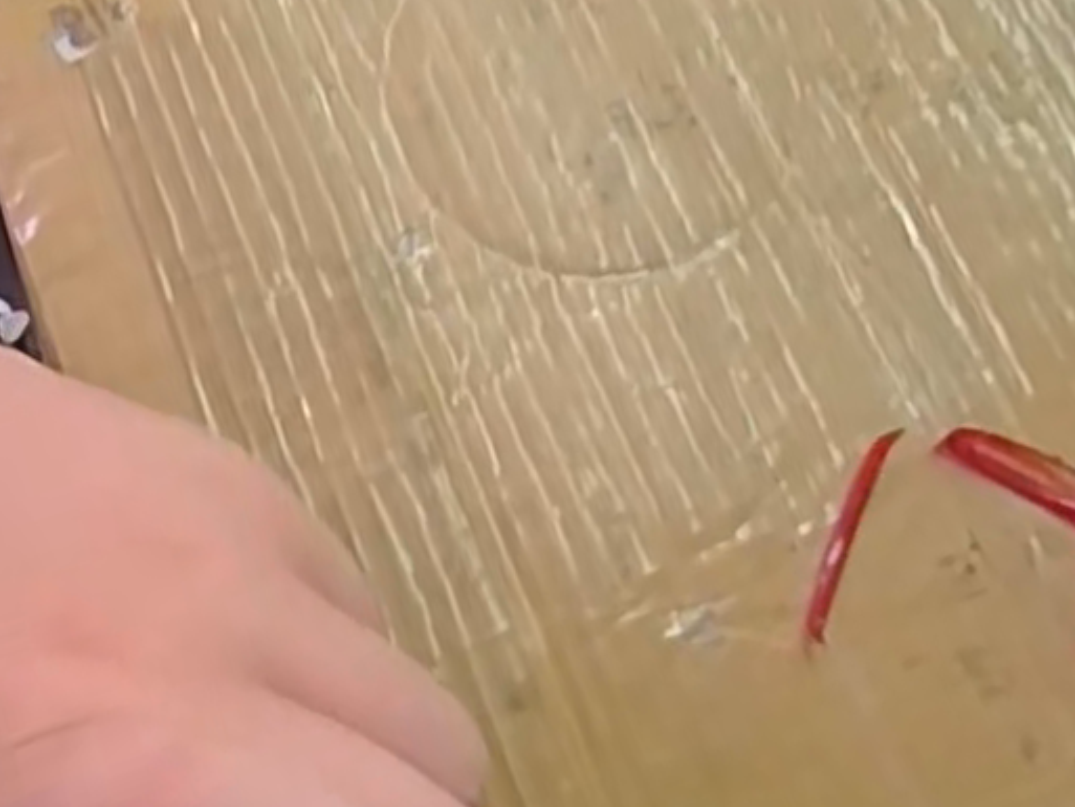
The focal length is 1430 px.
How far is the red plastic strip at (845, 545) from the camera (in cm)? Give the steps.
Edge pixels: (889, 430), (807, 647)
Actual span: about 4.6 cm
Span in pixels = sqrt((889 - 807)^2 + (647 - 430)^2) = 232 px
Distance = focal length * actual span / span in pixels = 1430 * 4.6 / 232 = 28.4 cm
